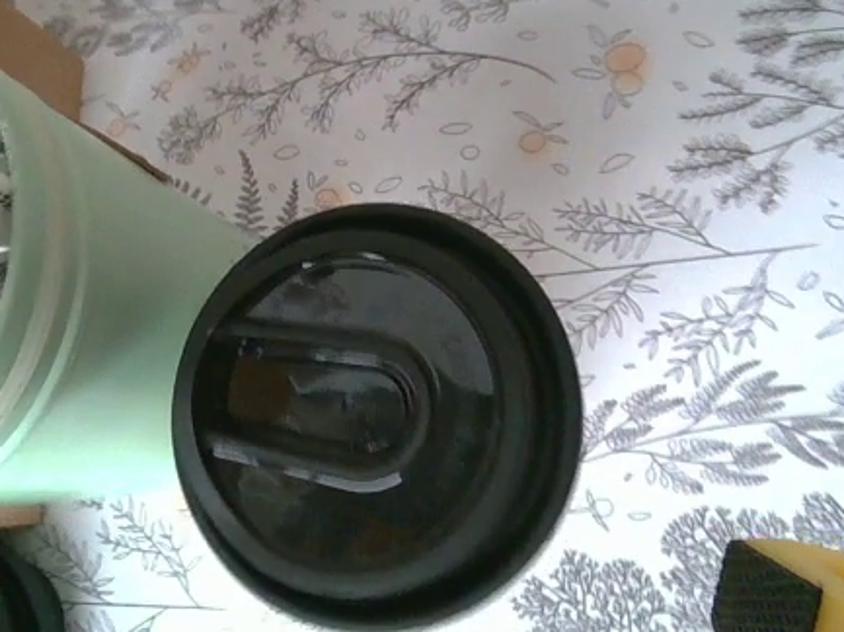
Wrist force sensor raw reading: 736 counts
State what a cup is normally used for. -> Holding drinks
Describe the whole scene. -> A round, glossy black lid-like object with a raised U-shaped ridge is seen from above, next to a pale green container. They are on a white surface printed with grey plants and small orange fruit. Part of a yellow and black object shows at the lower right, and some brown cardboard-like material shows at the upper left.
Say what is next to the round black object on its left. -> A pale green container is next to it on the left.
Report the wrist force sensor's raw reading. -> 736 counts
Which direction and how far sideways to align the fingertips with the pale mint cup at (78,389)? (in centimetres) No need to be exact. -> left by 5 cm
